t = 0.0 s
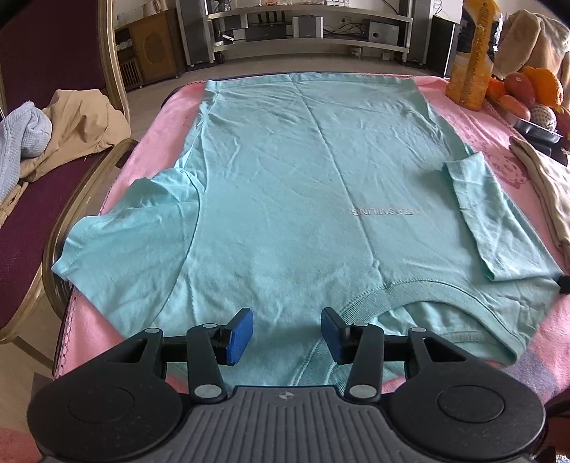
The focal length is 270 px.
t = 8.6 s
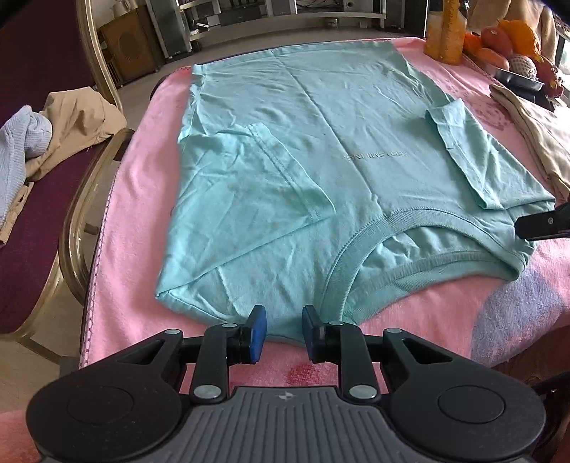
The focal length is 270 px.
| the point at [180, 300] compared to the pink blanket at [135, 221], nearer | point at [180, 300] |
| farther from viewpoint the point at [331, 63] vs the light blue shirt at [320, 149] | point at [331, 63] |
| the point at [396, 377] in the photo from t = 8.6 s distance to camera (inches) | 3 |
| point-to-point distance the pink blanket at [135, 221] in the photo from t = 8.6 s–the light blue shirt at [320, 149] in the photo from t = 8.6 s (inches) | 8 |
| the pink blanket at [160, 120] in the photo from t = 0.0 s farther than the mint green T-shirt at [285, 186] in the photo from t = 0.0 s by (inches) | 5 |
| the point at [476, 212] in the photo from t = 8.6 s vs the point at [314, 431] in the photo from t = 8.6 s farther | point at [476, 212] in the photo from t = 8.6 s |
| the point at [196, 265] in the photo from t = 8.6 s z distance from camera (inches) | 7 |
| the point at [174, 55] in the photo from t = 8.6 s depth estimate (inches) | 68 |
